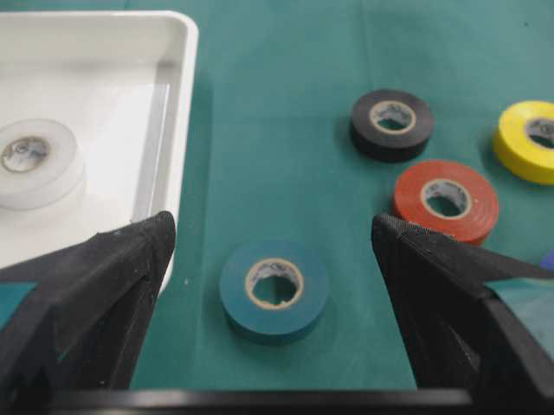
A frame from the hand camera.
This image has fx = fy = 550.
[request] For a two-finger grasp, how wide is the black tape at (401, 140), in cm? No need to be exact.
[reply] 6 cm
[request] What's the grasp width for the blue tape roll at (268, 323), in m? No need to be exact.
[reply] 0.07 m
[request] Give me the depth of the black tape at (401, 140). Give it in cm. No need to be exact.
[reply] 43 cm
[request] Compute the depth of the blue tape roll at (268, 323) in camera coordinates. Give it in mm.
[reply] 337 mm
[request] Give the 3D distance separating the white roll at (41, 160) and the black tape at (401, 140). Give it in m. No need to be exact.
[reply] 0.28 m
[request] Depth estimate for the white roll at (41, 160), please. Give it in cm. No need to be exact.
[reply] 42 cm
